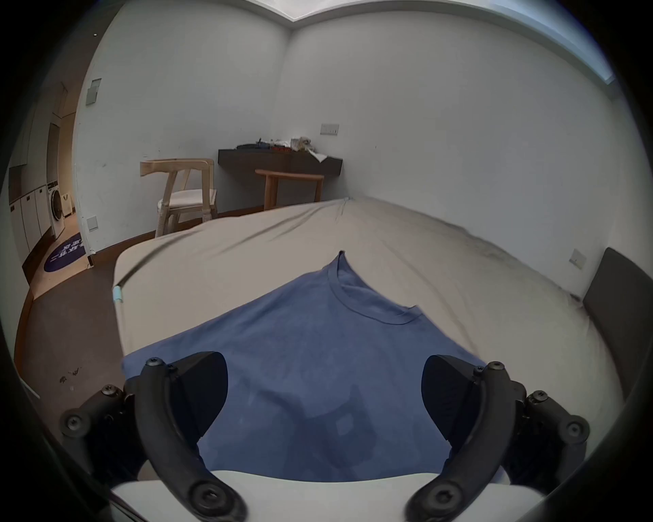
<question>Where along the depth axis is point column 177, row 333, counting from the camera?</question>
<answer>Roughly 20.3 cm.</answer>
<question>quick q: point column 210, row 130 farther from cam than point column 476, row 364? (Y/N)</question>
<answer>Y.</answer>
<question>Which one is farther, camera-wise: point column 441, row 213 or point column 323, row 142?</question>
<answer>Point column 323, row 142.</answer>
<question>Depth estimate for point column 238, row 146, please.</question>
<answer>Roughly 125.5 cm.</answer>
